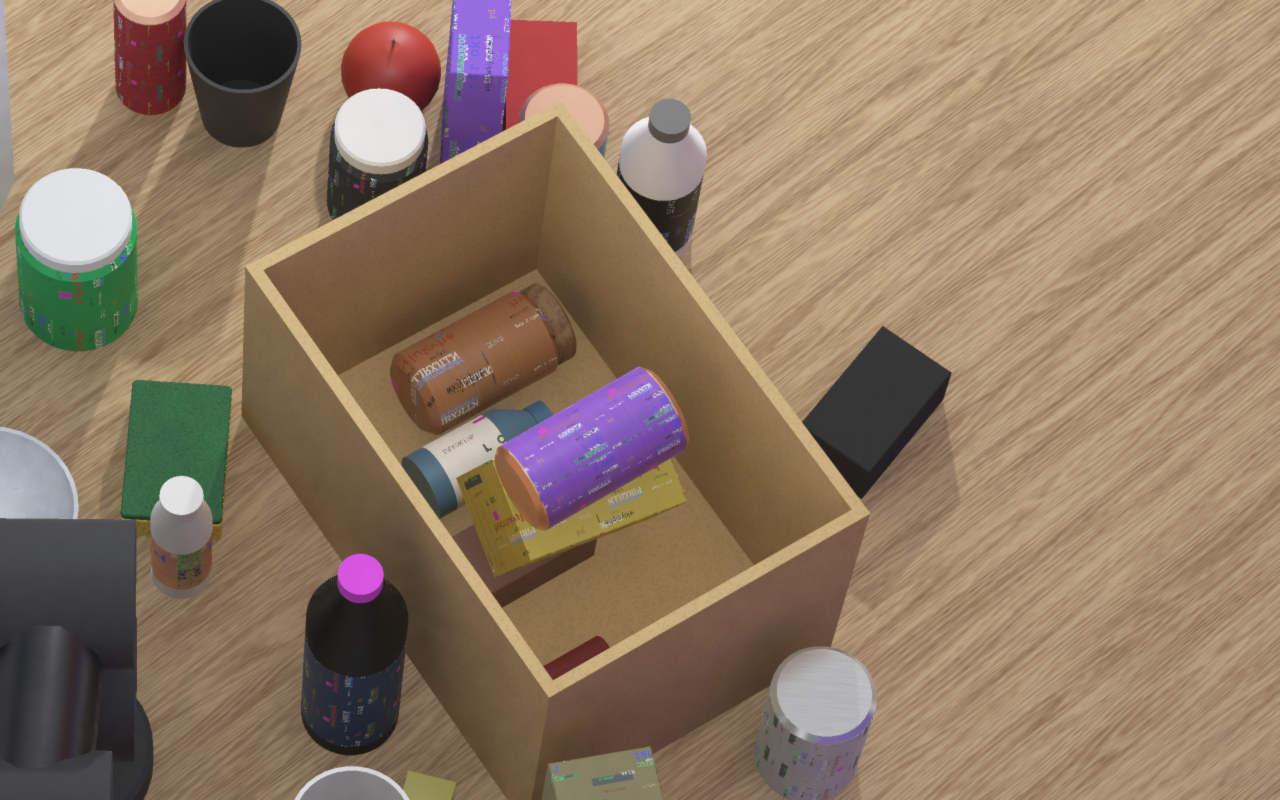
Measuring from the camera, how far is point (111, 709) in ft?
9.940

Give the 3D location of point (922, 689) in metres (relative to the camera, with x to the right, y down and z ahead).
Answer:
(0.202, 0.207, 3.273)

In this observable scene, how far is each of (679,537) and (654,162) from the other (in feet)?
0.892

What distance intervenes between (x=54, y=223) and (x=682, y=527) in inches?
19.73

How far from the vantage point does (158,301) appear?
3.366 metres

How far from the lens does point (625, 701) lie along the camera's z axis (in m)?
3.101

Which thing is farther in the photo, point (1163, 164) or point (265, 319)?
point (1163, 164)

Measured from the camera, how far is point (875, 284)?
134.94 inches

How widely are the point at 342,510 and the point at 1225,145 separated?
0.773 metres

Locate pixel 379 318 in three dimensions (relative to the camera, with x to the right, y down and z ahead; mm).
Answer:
(-189, -59, 3310)

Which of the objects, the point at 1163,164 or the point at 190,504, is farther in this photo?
the point at 1163,164

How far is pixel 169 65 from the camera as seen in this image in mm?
3383

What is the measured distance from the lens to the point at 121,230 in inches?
127.71

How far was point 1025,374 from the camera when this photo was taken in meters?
3.402

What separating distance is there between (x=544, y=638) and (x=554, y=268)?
288mm

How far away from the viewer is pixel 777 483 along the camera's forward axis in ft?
10.449
